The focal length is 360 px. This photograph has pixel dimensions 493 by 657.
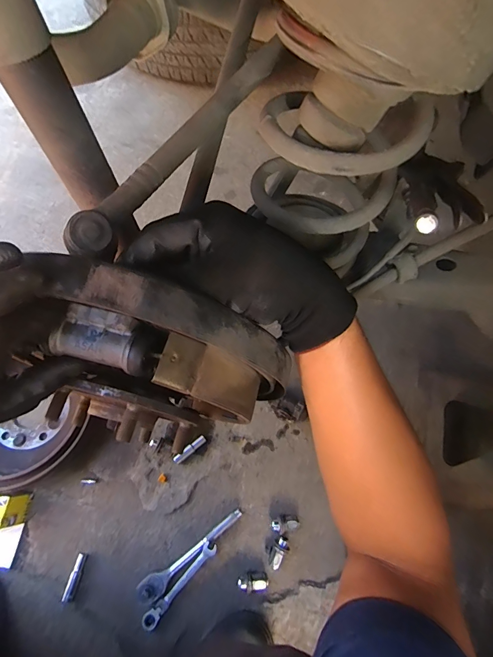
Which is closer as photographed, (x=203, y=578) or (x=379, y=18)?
(x=379, y=18)

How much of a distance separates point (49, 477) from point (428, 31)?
2.440 feet

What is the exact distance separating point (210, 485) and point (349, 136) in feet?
1.892

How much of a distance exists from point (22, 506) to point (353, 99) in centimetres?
71.1

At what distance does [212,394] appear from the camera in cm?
26.5

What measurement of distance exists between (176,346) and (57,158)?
0.191m

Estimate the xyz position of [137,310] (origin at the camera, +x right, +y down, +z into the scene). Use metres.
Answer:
(-0.066, -0.011, 0.220)

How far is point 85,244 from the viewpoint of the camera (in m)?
0.295

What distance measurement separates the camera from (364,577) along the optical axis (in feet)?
0.851

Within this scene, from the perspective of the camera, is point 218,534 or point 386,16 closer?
point 386,16

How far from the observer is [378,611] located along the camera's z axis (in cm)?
22.7

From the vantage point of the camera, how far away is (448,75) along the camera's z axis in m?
0.192

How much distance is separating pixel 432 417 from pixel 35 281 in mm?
675

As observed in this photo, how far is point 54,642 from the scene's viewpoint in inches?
21.57

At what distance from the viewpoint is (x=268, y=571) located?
0.584 meters

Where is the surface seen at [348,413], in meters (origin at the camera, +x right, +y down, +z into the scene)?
(0.076, 0.064, 0.271)

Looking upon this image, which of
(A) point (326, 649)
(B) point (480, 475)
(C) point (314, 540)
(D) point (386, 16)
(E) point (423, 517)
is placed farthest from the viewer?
(C) point (314, 540)

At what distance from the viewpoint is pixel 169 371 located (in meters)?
0.253

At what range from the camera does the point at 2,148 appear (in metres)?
0.949

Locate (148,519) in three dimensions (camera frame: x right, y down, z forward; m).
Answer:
(-0.165, 0.324, 0.613)

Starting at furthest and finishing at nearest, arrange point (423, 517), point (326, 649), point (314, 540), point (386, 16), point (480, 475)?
point (314, 540) > point (480, 475) > point (423, 517) > point (326, 649) > point (386, 16)

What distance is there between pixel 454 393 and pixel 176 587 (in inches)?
22.38

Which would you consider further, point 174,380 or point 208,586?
point 208,586
